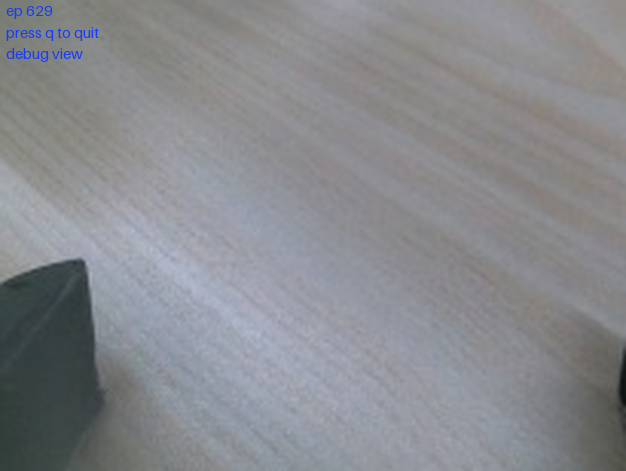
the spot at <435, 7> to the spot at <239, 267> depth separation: 4.4 cm
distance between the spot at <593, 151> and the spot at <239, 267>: 9.4 cm
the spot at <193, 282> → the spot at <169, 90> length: 6.2 cm
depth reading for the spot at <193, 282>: 15.4 cm
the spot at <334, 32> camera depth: 19.6 cm
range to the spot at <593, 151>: 17.0 cm
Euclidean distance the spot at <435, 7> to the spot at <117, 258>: 11.8 cm
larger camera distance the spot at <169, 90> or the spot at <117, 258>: the spot at <169, 90>
